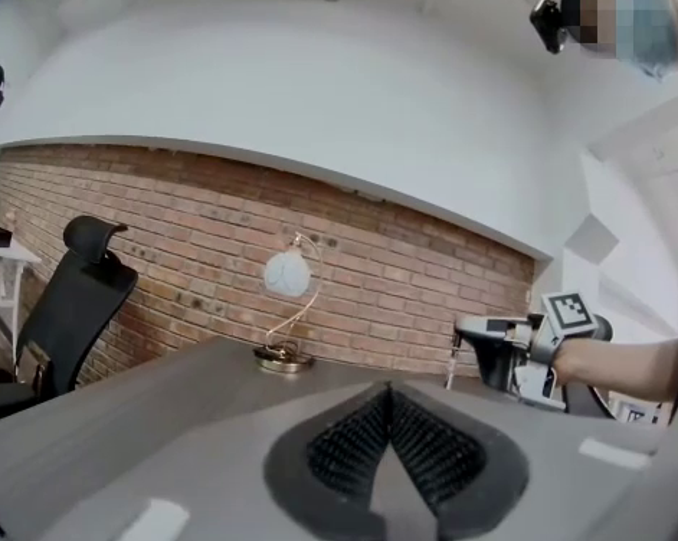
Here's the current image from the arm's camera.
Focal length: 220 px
**Question:** Can you tell me which is farther away, the spot at (380,394) or the spot at (274,133)?
**Answer:** The spot at (274,133).

**Question:** What's the 3D distance the spot at (274,133) to the spot at (380,394)? Answer in inches. Round it.
**Answer:** About 36 inches.

**Question:** What depth would a depth sensor at the camera report for the spot at (490,252)? Answer in inches. Round it.
**Answer:** About 35 inches.

**Question:** What's the distance from my viewpoint to the spot at (209,160)? Answer in inches. Round it.
**Answer:** About 34 inches.

**Question:** How far back from the lens is the spot at (229,282)? Answer in inches. Round it.
**Answer:** About 32 inches.

**Question:** If you stretched a string from the spot at (490,252) straight to the spot at (452,157), how long would it be? Answer in inches. Round it.
**Answer:** About 19 inches.

